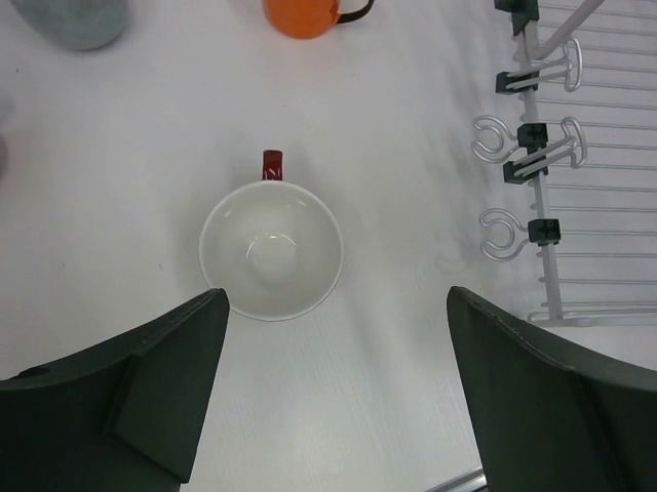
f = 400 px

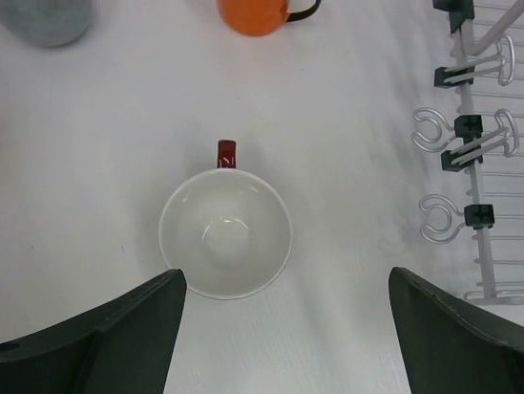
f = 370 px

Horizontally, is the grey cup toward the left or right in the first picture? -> left
